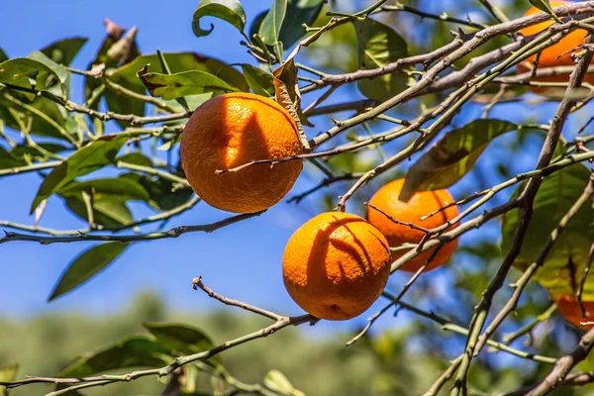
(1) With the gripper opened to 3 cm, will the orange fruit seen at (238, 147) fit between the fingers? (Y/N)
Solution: N.
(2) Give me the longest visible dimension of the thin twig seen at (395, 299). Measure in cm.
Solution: 8 cm.
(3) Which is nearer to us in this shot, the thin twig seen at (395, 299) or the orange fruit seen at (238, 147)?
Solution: The orange fruit.
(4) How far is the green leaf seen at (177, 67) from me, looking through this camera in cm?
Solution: 79 cm.
